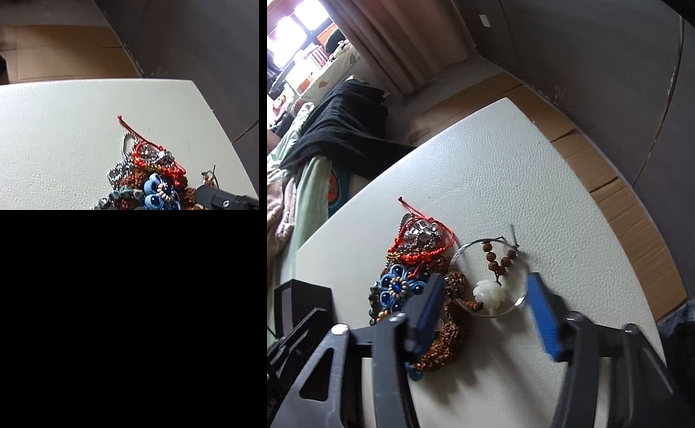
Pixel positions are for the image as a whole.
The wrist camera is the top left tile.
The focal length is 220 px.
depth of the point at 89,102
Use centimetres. 23.0 centimetres
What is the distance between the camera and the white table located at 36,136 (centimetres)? 18.2 centimetres
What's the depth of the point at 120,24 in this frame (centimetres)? 121.1 centimetres
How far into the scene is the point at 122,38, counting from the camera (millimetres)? 1188 millimetres
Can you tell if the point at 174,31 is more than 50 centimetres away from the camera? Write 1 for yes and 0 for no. 1
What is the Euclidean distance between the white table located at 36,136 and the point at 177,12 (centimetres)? 79.7 centimetres
